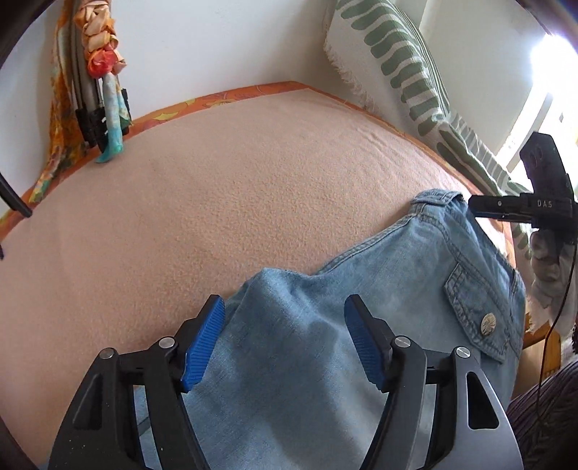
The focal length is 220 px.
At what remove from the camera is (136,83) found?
228mm

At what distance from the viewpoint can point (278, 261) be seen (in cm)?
16.1

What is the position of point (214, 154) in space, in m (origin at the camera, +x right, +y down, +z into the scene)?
(-0.079, -0.096, 0.228)

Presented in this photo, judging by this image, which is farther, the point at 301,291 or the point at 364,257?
the point at 364,257

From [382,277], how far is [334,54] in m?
0.54

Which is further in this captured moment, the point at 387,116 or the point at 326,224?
the point at 387,116

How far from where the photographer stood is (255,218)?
18.2 centimetres

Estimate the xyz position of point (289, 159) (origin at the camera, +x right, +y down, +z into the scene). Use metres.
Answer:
(0.005, -0.092, 0.240)

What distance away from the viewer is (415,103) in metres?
0.38

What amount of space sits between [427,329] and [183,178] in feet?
0.84

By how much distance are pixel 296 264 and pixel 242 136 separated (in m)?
0.19

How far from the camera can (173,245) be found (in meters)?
0.15

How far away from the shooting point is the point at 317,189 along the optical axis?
0.706 ft

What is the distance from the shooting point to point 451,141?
1.218 ft

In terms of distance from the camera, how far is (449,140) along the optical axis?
0.37 m

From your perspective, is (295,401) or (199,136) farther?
(199,136)

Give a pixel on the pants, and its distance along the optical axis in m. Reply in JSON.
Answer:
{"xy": [325, 337], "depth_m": 0.116}

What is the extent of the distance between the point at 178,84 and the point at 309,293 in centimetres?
40.6
